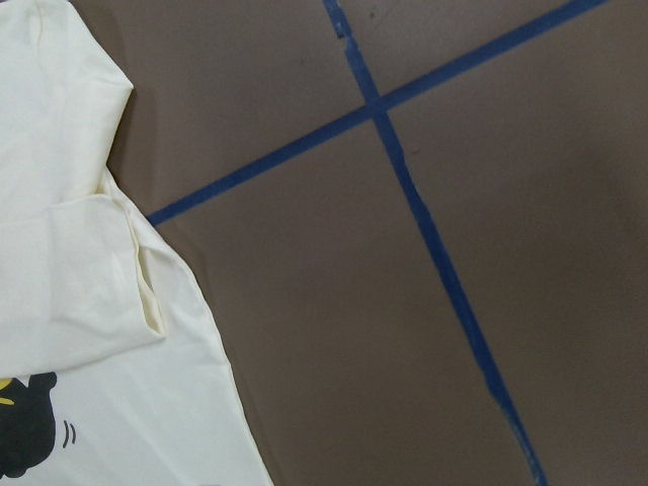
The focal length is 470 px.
Prompt: Estimate the camera's range to point <61, 211>.
Response: That's 36 cm.

Prompt: If I drew a straight line from point <340, 304> to point <94, 176>, how long would it be?
Response: Around 21 cm.

Prompt: Please report the distance between the lens and point <518, 289>.
Response: 28 cm.

